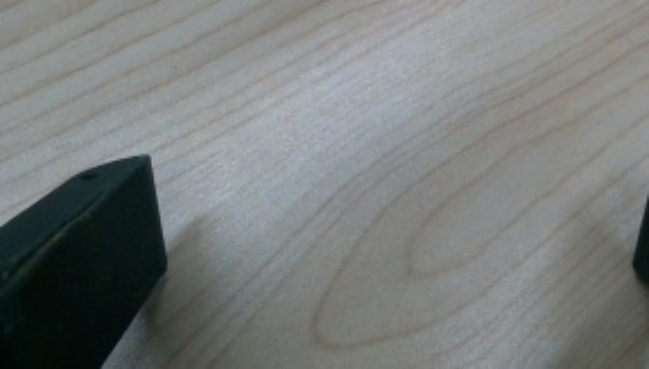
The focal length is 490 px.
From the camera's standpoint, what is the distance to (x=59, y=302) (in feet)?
0.229

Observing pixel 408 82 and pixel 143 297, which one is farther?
pixel 408 82

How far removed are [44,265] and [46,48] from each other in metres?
0.115

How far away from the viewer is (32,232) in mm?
69

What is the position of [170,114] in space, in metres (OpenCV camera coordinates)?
(-0.045, -0.021, 0.147)

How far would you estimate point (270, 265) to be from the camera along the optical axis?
131 millimetres

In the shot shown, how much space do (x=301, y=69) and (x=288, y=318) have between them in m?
0.074

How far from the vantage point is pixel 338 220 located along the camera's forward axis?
5.30 inches

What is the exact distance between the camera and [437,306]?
12.5 cm

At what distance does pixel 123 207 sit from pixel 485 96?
4.24 inches

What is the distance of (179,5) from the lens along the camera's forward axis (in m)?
0.161

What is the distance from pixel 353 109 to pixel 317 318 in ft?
0.199

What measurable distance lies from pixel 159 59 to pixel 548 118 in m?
0.120

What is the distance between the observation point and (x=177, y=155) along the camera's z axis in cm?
14.3

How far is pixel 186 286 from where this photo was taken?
0.395 feet

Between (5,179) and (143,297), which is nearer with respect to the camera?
(143,297)

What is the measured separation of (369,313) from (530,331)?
0.135 ft

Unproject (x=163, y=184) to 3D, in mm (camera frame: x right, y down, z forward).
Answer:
(-44, 0, 140)

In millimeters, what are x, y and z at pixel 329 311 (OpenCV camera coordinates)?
(1, 32, 126)

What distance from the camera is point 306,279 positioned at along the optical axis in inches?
5.10

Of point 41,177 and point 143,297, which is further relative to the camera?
point 41,177
